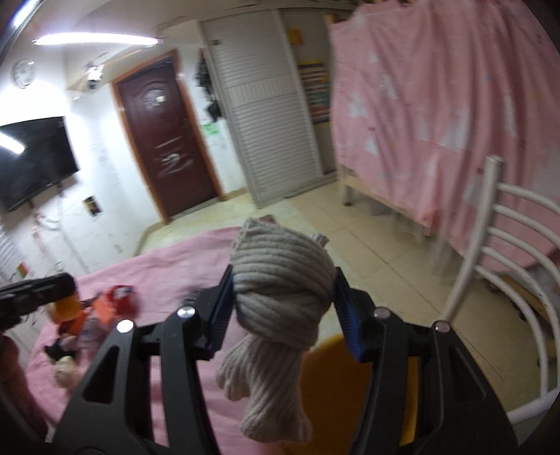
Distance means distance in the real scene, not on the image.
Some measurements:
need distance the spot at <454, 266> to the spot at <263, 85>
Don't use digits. one hundred ninety-nine centimetres
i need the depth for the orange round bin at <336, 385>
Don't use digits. thirty-two centimetres
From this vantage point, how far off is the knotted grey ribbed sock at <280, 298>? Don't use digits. nine centimetres
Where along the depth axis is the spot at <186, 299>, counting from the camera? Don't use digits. twenty-five centimetres
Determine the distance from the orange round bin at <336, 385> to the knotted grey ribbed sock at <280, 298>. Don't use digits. thirty-nine centimetres
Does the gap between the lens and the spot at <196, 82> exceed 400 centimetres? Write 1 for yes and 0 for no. 0
